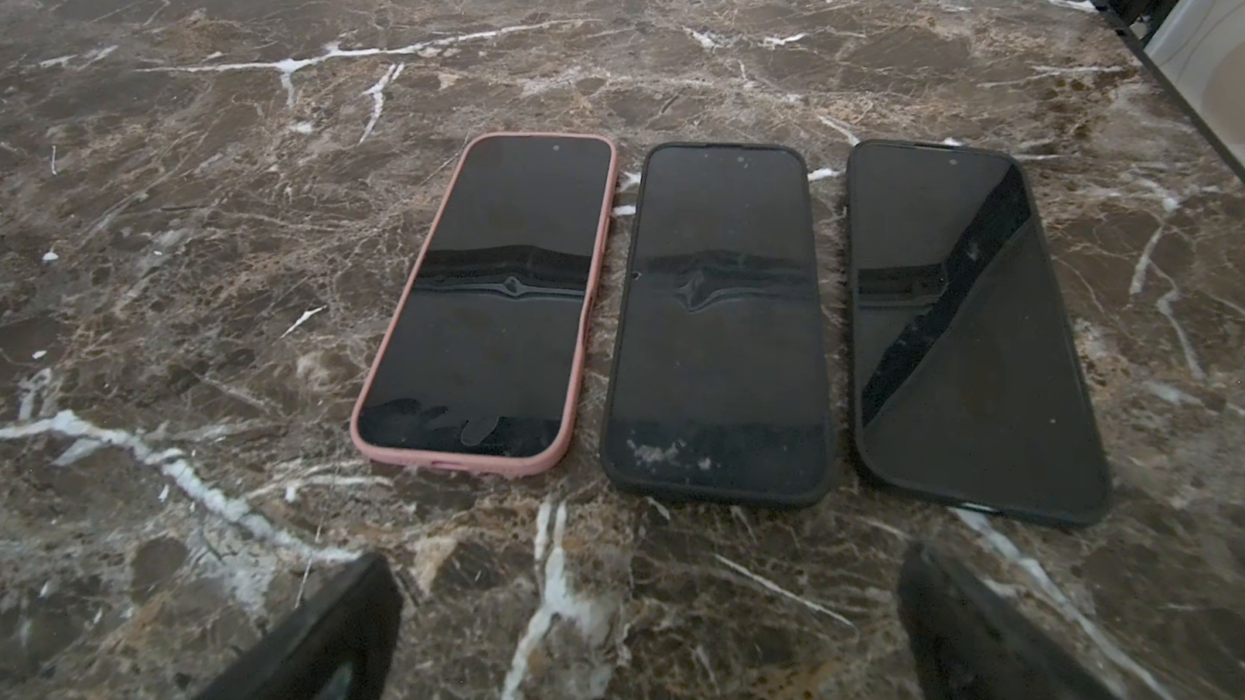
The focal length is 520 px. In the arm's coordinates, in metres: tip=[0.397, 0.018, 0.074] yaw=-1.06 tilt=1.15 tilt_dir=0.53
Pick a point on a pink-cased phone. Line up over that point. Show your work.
Pink-cased phone: at (491, 300)
Spot straight below the gripper: (655, 630)
Error right in the picture ≈ -0.059 m
Error up in the picture ≈ 0.099 m
Picture right, in the arm's axes = (cos(yaw), sin(yaw)) = (cos(-1.06), sin(-1.06)) = (0.489, -0.872)
Picture up, in the arm's axes = (-sin(yaw), cos(yaw)) = (0.872, 0.489)
Move = error right * picture right + error up * picture up = -0.059 * (0.489, -0.872) + 0.099 * (0.872, 0.489) = (0.057, 0.100) m
New position = tip + move = (0.397, 0.018) + (0.057, 0.100) = (0.454, 0.118) m
Distance to move = sqrt(0.057^2 + 0.100^2) = 0.115 m
Lined up already (within 0.02 m)? 0.115 >= 0.02, so no
